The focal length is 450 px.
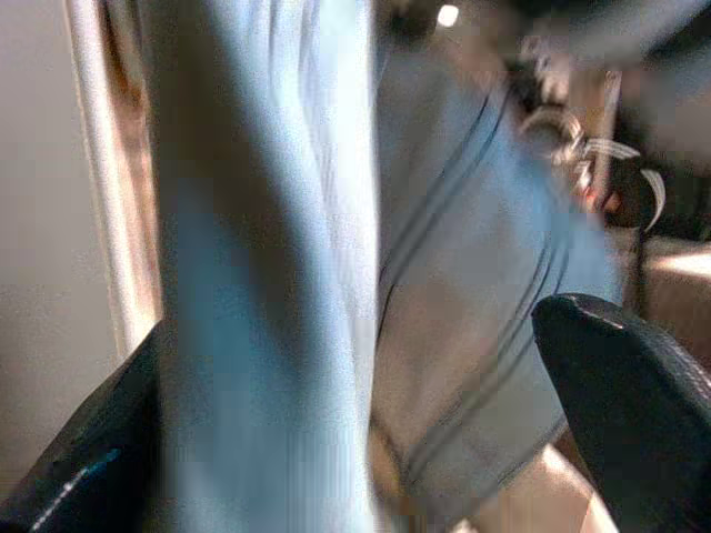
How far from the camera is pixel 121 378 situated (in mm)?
67

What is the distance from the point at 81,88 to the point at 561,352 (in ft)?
0.833

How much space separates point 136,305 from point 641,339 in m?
0.266

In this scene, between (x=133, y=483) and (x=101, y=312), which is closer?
(x=133, y=483)

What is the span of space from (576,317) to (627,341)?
0.54 inches

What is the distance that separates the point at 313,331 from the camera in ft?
0.214

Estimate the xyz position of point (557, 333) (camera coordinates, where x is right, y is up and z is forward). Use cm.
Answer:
(4.1, -1.4, 9.3)

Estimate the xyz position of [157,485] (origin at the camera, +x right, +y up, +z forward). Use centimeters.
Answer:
(-2.8, -3.0, 6.2)

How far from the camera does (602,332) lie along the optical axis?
0.261 ft

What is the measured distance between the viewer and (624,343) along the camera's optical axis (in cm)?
7.4

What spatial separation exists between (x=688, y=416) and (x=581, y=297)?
0.114 feet

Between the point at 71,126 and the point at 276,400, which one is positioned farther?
the point at 71,126

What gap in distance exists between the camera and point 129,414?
61 mm

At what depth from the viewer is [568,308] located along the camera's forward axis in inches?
3.55

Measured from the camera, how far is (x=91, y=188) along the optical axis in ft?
0.796

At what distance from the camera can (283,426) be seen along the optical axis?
6.3cm

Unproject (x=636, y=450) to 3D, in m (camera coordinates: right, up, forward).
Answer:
(0.043, -0.029, 0.071)

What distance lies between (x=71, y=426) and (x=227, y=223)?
35 mm

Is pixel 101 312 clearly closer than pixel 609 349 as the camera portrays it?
No

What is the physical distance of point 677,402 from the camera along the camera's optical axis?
64 millimetres

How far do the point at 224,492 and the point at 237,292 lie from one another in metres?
0.027
